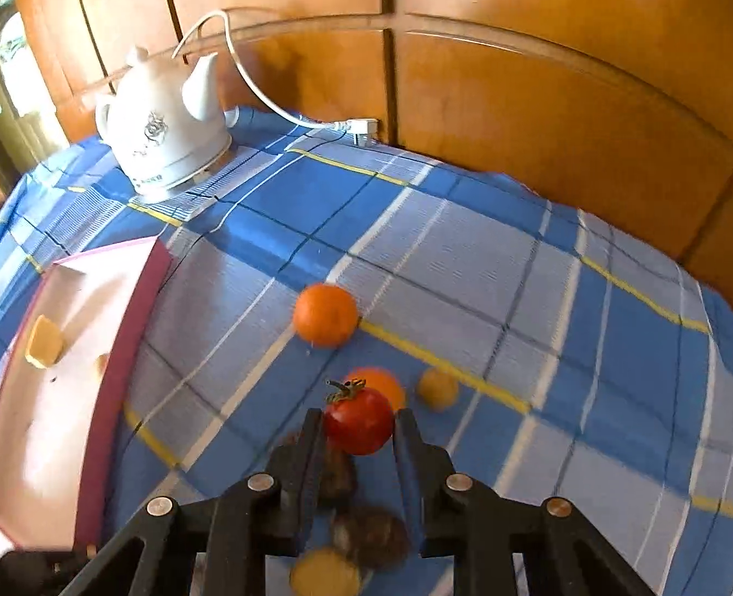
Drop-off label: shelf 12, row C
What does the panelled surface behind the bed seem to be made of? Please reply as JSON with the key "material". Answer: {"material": "wood"}
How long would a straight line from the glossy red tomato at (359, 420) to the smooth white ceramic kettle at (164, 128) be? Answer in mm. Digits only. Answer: 361
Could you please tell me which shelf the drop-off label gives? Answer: Shelf 12
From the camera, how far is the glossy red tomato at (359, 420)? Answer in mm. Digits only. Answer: 111
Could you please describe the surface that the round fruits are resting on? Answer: They are resting on a blue and grey plaid cloth with white and yellow stripes.
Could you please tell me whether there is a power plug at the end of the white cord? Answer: Yes, the white cord ends in a plug.
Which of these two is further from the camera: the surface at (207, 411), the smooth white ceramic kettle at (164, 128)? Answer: smooth white ceramic kettle at (164, 128)
